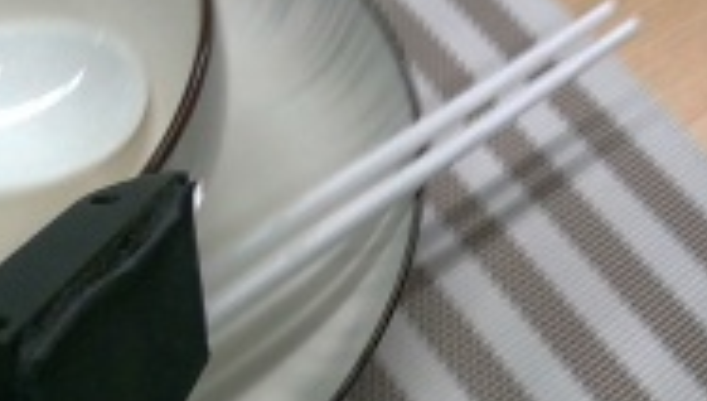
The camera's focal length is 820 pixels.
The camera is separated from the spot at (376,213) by 181 mm.
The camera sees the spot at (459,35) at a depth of 233 mm.
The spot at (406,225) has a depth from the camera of 172 mm.
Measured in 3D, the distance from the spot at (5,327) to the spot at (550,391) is 140 mm.
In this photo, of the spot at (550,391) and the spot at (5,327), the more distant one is the spot at (550,391).
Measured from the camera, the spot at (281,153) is 209 mm away.
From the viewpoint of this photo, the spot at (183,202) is 99 mm away.
